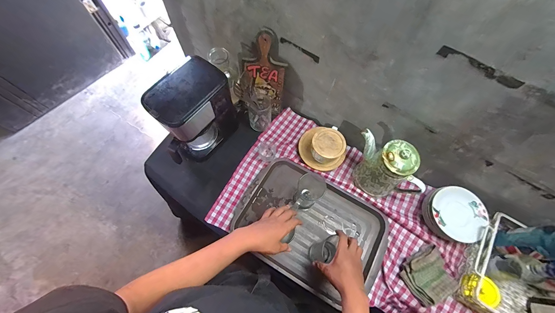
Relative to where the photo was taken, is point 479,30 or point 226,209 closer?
point 479,30

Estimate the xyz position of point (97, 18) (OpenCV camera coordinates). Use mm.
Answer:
(-1244, -953, 1634)

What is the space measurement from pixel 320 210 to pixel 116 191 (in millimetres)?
1345

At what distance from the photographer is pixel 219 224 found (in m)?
0.717

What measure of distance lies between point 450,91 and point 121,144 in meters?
1.779

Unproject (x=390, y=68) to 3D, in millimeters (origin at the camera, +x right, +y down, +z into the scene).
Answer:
(259, -201, 541)

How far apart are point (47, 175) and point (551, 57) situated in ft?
6.933

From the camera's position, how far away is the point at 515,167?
55.0 cm

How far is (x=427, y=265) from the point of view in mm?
636

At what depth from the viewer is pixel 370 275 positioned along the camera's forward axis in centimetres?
66.7

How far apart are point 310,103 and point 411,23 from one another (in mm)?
402

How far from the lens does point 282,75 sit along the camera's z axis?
29.47 inches

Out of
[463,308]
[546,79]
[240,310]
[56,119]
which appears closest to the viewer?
[240,310]

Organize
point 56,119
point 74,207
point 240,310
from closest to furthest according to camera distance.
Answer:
point 240,310
point 74,207
point 56,119

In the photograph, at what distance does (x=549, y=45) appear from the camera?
356 mm

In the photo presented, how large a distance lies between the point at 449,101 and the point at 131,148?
1.731 meters

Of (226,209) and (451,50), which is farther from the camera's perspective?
(226,209)

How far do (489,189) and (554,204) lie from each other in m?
0.117

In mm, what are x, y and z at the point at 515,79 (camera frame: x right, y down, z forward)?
(417, -135, 414)

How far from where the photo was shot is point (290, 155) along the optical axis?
31.46 inches

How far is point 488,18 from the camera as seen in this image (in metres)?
0.372

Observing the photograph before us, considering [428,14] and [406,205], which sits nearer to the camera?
[428,14]

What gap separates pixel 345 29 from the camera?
20.59 inches
